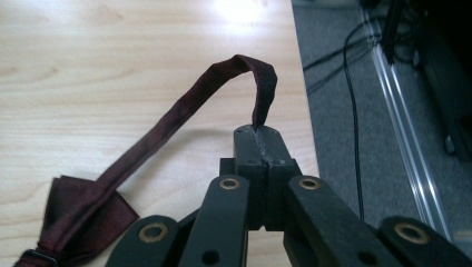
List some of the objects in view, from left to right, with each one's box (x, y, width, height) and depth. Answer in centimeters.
1. black cable: [303, 38, 63, 33], 108.8 cm
2. black cable: [343, 21, 25, 199], 93.1 cm
3. black cable: [393, 32, 21, 33], 109.1 cm
4. black cable: [402, 1, 18, 23], 104.7 cm

